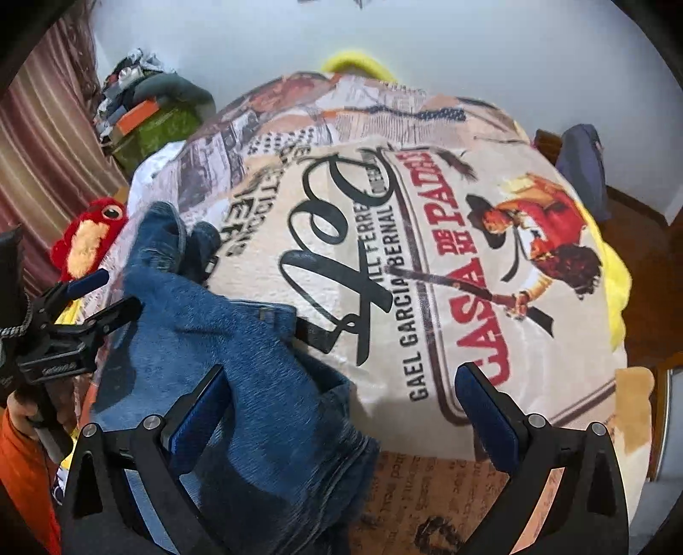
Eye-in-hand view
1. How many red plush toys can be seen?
There is one red plush toy.
2. how far the surface at (312, 228) from the surface at (192, 317)
11.7 cm.
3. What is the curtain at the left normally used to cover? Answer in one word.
Window
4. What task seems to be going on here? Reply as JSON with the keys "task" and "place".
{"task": "handling or folding clothing", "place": "on a bed"}
5. How far are the spot at (427, 256) and the surface at (560, 337) from each other?
13.1 cm.
6. How far does the surface at (278, 151) sit from the surface at (183, 91)?
135.7 cm.
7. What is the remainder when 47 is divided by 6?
The remainder is 5
